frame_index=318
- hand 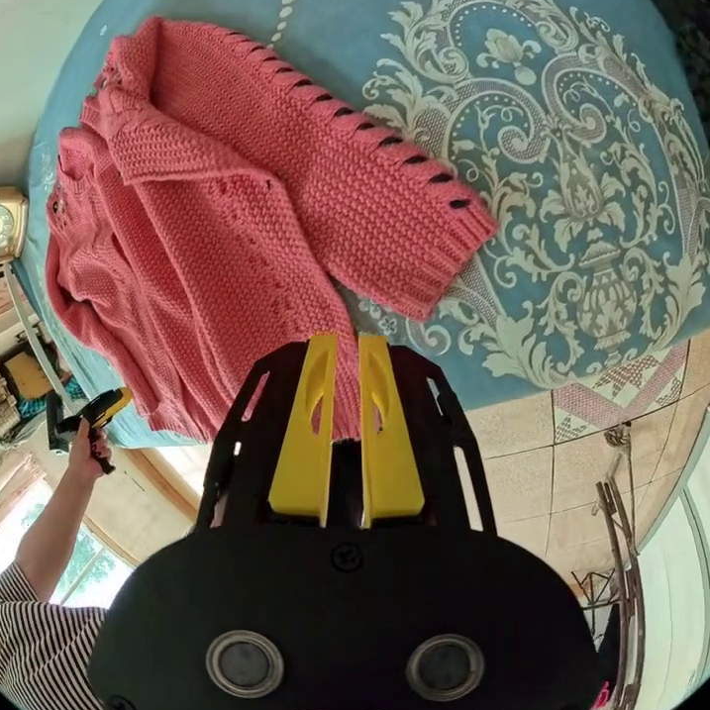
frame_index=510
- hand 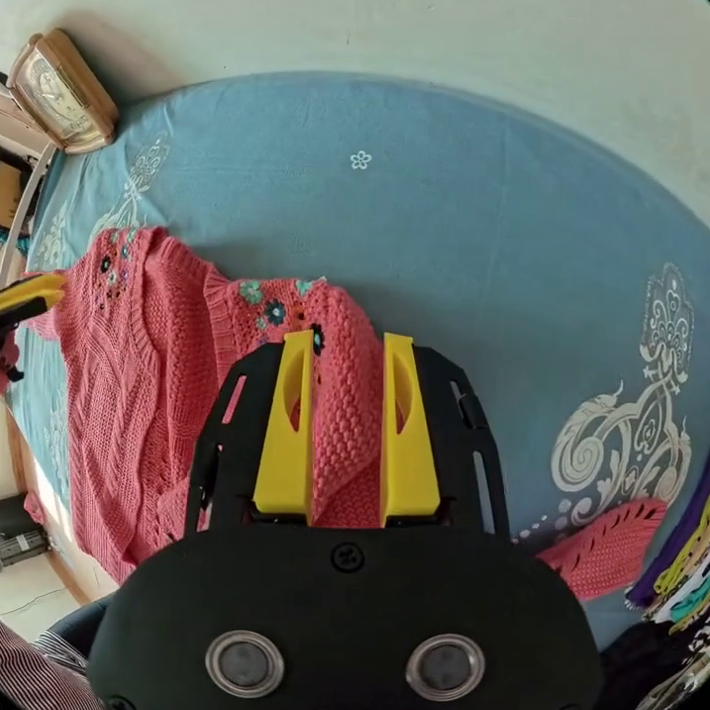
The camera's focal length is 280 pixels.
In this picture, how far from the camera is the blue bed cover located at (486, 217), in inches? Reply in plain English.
Along the camera's viewing axis, the blue bed cover located at (486, 217) is 8.0 inches out.

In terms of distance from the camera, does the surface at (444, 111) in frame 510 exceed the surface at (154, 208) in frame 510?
no

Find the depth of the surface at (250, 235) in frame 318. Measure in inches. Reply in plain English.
In camera coordinates, the surface at (250, 235) in frame 318 has a depth of 8.9 inches.

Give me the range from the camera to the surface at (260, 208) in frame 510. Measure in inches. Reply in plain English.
Looking through the camera, the surface at (260, 208) in frame 510 is about 9.3 inches away.

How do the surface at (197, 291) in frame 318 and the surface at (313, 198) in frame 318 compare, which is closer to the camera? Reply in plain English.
Weighing the surface at (197, 291) in frame 318 against the surface at (313, 198) in frame 318 for camera distance, the nearer is the surface at (313, 198) in frame 318.

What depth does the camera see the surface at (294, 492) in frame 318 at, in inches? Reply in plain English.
The distance from the camera to the surface at (294, 492) in frame 318 is 2.5 inches.

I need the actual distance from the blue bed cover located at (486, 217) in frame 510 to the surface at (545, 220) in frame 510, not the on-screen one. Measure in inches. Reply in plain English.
The vector from the blue bed cover located at (486, 217) in frame 510 to the surface at (545, 220) in frame 510 has a length of 2.3 inches.

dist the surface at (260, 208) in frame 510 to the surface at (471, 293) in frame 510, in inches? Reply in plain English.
From the surface at (260, 208) in frame 510 to the surface at (471, 293) in frame 510 it is 8.2 inches.

